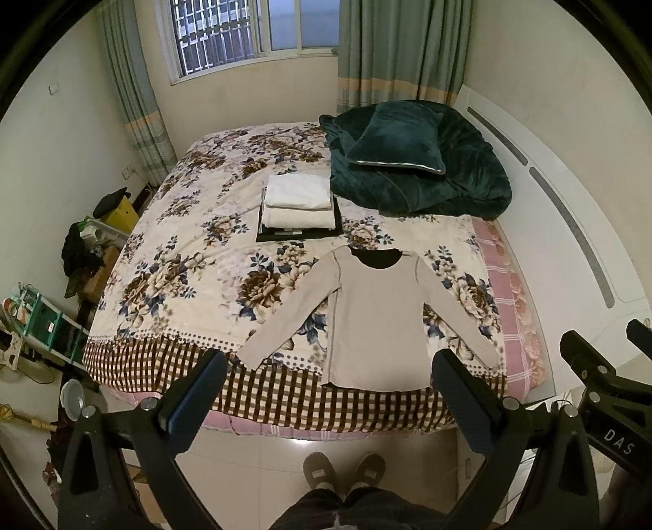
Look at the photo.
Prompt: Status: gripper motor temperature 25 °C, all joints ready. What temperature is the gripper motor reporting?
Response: The gripper motor is reporting 25 °C.

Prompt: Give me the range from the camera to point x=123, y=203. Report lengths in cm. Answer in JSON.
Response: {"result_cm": 133.8}

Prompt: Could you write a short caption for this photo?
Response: A long-sleeved top lies spread out on a floral bedspread, in front of two black robot grippers.

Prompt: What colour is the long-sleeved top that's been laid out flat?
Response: beige

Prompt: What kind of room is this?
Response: a bedroom

